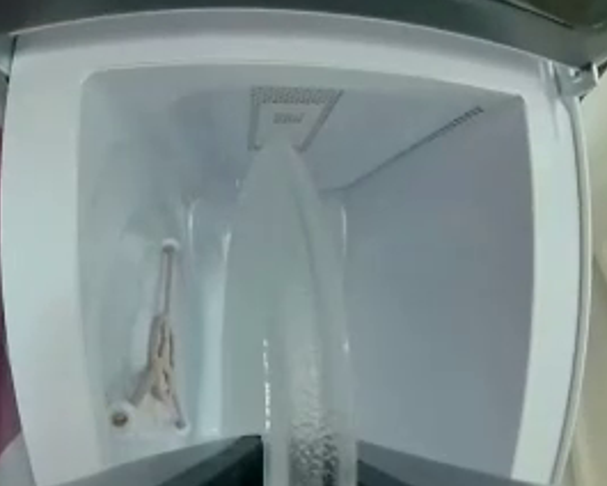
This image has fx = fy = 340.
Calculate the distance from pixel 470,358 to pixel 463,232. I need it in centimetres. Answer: 6.7 centimetres
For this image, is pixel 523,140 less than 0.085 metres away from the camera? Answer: no
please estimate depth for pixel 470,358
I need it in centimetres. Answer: 16.9 centimetres
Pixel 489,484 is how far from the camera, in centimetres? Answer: 6.8 centimetres
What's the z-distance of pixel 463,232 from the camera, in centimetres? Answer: 17.8 centimetres
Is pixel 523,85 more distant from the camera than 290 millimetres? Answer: no
